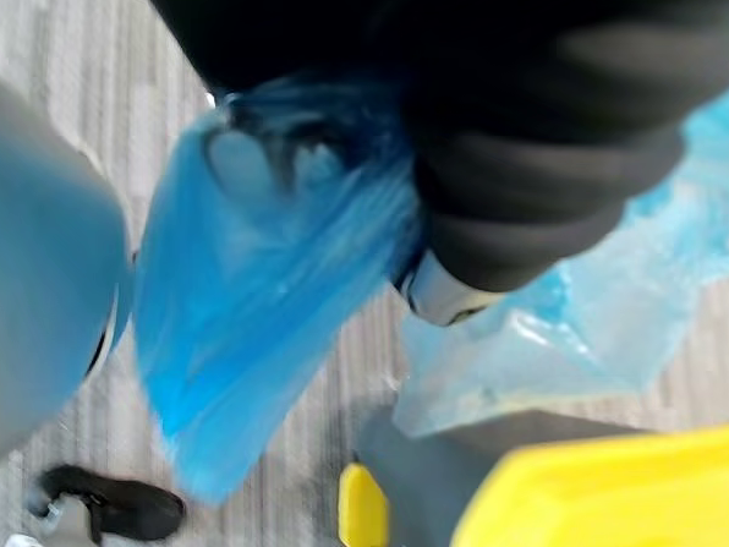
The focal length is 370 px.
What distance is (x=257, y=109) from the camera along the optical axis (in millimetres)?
73

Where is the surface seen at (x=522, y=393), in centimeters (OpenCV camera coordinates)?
(6.1, 4.6, 13.9)

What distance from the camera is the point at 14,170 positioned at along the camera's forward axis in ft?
0.464

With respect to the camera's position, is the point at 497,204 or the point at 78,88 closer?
the point at 497,204

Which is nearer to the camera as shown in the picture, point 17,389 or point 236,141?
point 236,141

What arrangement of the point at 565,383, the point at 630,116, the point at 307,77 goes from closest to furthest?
the point at 630,116, the point at 307,77, the point at 565,383

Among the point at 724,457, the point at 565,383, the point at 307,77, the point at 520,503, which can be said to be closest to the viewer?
the point at 307,77

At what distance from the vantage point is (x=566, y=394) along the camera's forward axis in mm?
136

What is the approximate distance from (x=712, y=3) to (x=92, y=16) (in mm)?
805

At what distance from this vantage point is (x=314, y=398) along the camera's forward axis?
60.1 centimetres

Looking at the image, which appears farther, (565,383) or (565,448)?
(565,448)

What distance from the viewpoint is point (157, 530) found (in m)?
0.503

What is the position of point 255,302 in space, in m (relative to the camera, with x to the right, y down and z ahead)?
(-0.029, 0.008, 0.099)

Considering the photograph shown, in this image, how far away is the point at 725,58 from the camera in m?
0.044

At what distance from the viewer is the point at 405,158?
3.04 inches

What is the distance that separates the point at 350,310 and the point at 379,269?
0.047ft

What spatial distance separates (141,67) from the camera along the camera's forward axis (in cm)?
59.8

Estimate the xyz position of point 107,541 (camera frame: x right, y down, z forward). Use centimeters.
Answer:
(-35.6, 37.0, 50.3)

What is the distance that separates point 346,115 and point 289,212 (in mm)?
23

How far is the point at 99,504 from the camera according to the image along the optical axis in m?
0.485

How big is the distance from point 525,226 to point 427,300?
38 millimetres

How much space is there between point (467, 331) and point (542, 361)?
29mm

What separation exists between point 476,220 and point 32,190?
0.174m
